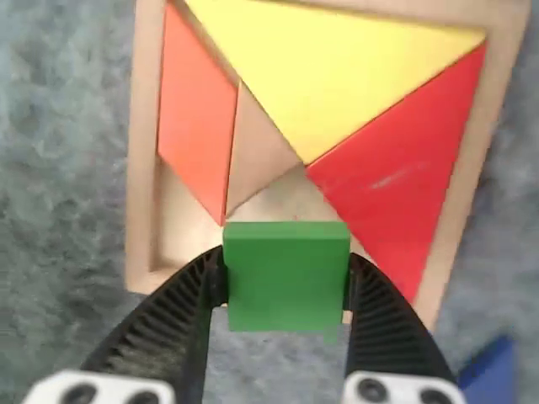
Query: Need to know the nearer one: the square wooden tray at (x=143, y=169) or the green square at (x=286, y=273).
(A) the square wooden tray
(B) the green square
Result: B
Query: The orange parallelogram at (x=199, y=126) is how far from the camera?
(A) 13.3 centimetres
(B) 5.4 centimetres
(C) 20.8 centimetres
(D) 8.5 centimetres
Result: A
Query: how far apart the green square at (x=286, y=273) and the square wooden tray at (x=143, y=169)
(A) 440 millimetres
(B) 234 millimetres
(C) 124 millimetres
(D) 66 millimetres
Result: D
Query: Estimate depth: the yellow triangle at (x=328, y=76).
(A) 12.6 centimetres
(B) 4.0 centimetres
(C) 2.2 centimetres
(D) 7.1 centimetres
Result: A
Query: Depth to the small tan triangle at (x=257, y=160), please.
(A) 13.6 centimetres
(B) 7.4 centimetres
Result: A
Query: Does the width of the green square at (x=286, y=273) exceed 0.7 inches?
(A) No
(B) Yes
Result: B
